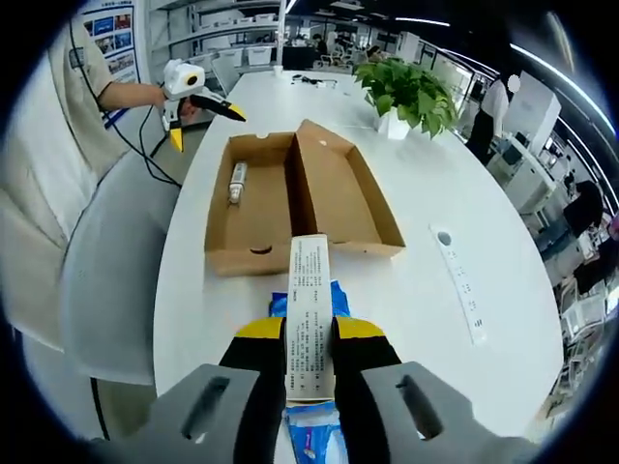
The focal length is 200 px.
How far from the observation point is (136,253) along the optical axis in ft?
0.914

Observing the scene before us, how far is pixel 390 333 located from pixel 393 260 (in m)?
0.137

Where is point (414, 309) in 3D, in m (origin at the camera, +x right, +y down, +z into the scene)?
(0.180, 0.140, 0.297)

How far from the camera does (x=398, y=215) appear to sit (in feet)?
1.386

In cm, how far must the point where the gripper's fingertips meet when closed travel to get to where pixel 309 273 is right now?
2.9

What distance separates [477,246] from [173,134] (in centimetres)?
70.3

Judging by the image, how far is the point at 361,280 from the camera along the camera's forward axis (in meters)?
0.325

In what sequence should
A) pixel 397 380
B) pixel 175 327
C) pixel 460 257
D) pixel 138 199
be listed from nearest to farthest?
pixel 397 380
pixel 175 327
pixel 138 199
pixel 460 257

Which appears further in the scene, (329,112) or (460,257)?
(329,112)

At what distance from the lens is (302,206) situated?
35.4cm

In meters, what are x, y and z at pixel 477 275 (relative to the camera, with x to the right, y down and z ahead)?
(0.383, 0.109, 0.340)

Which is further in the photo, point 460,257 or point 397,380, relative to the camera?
point 460,257

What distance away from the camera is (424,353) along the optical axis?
9.84 inches

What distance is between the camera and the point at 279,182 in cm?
44.4

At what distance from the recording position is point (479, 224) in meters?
0.437

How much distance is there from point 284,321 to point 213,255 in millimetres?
178

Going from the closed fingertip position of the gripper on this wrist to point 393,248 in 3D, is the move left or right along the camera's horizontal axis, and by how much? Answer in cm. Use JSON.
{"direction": "right", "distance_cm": 12.1}

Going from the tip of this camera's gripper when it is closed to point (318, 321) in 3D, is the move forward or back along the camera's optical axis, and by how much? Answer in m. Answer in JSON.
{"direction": "back", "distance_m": 0.020}

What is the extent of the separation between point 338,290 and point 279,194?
0.786 feet

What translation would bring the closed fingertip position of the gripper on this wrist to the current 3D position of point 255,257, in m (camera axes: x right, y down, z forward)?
(-0.083, -0.017, 0.134)

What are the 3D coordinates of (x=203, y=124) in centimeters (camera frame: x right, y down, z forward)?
(-138.7, -136.5, 215.0)

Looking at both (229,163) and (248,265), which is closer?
(248,265)

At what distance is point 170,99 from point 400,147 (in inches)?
26.84

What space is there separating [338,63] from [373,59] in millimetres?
1008

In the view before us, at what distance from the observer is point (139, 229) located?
0.298 meters

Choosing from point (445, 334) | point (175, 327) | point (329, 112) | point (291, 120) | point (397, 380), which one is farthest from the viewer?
point (329, 112)

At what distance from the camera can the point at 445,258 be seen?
1.191 ft
